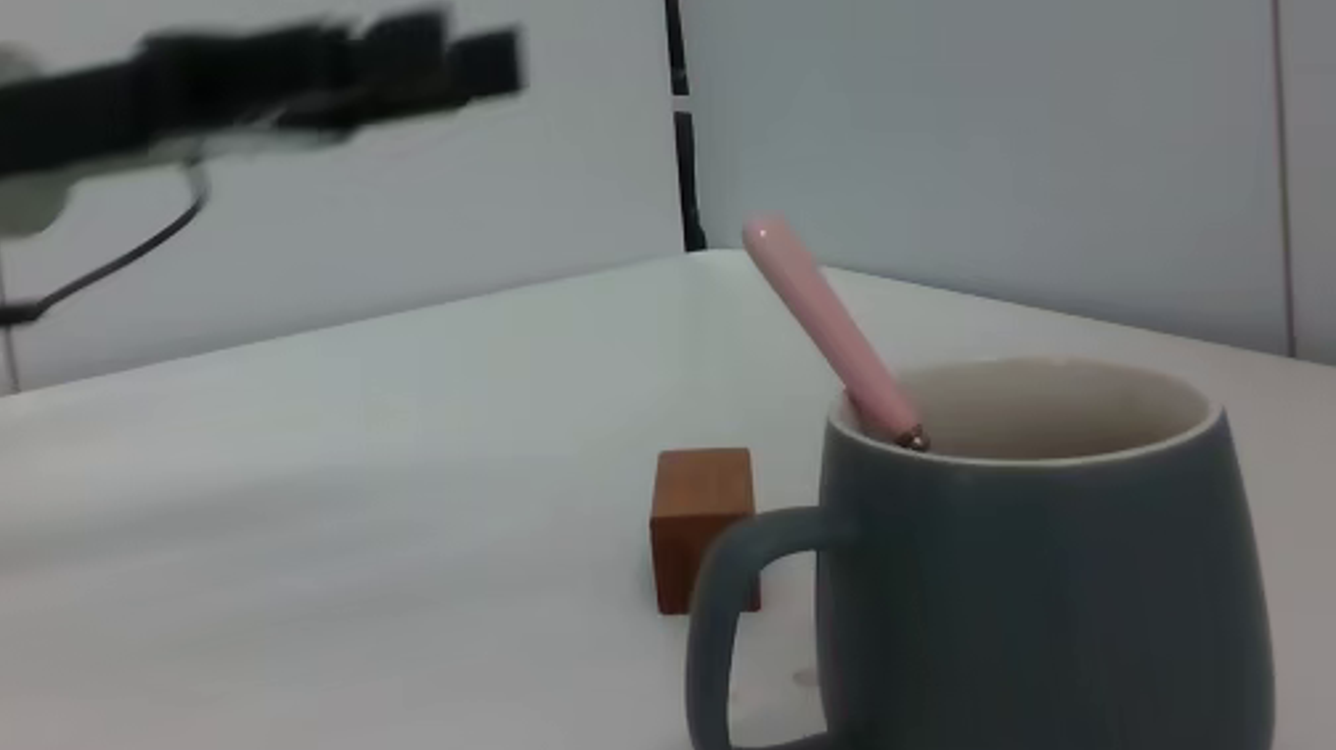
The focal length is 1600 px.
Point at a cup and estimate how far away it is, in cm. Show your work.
Pixel: (1045, 629)
Opposite edges: (698, 581), (1260, 581)
Size in pixels = 1260 - 698 = 562 px
True size: about 11.3 cm
Distance = focal length * true size / size in pixels = 1600 * 11.3 / 562 = 32.2 cm
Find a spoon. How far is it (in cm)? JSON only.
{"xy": [820, 311], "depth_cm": 37.1}
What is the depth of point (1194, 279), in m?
0.71
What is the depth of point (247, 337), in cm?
87.4
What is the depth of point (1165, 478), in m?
0.31
